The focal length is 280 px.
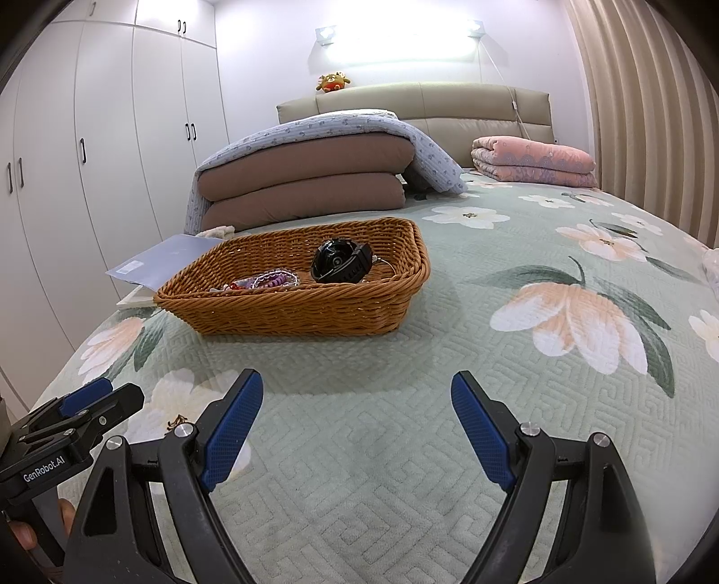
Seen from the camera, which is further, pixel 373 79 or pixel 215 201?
pixel 373 79

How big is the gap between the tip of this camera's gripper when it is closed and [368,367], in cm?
8.9

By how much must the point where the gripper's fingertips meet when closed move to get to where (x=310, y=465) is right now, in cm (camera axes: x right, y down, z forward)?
(-3.1, 6.5, 1.6)

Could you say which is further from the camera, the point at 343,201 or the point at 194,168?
the point at 194,168

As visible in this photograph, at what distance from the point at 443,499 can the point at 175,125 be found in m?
1.99

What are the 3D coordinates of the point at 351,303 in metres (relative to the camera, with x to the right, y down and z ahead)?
(-0.006, 0.003, 0.210)

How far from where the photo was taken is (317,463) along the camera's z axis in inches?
5.75

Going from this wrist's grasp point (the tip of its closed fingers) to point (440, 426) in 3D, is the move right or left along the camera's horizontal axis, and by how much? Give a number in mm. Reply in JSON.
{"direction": "right", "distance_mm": 51}

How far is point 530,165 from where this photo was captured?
100.1cm

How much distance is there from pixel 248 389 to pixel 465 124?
1.88 meters

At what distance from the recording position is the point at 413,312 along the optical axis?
273mm

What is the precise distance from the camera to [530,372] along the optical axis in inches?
6.96

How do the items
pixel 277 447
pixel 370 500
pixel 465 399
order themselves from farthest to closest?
pixel 277 447 → pixel 370 500 → pixel 465 399

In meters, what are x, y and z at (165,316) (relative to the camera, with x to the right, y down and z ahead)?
(-0.292, 0.026, 0.343)

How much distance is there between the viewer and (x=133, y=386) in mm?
127

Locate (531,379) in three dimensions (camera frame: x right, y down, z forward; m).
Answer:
(0.130, 0.060, 0.172)

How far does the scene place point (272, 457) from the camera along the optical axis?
0.15 m

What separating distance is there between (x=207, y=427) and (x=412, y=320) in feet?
0.71

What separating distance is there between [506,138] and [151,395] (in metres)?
1.47

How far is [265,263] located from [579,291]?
423mm

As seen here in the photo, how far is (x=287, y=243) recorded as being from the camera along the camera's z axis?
1.230ft

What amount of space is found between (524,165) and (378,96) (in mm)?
991

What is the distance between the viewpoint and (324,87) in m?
1.46

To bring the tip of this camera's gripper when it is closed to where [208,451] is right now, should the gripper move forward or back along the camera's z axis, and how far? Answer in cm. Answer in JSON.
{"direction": "back", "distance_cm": 6.9}

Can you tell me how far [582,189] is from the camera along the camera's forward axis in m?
0.93

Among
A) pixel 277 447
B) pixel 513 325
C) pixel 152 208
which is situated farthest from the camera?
pixel 152 208

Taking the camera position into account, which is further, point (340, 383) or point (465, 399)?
point (340, 383)
